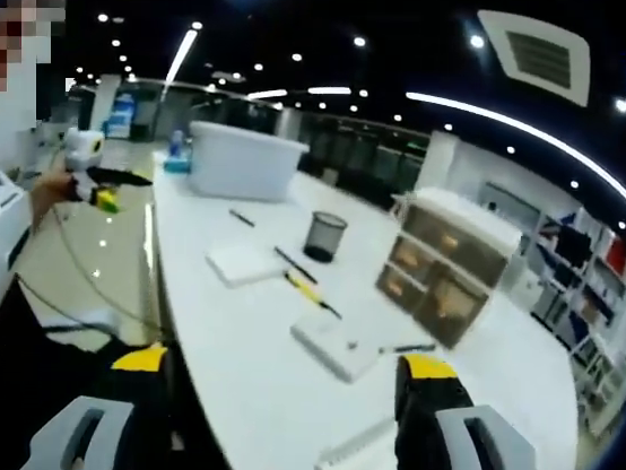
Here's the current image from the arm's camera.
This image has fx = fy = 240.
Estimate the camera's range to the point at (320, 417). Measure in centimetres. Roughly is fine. 21 centimetres
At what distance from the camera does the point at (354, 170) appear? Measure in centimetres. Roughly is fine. 571 centimetres
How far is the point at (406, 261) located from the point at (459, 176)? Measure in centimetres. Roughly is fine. 545 centimetres
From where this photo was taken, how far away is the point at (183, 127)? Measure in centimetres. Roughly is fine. 515 centimetres
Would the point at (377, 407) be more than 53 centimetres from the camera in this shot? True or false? false
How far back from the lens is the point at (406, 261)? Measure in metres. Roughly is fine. 0.45 metres
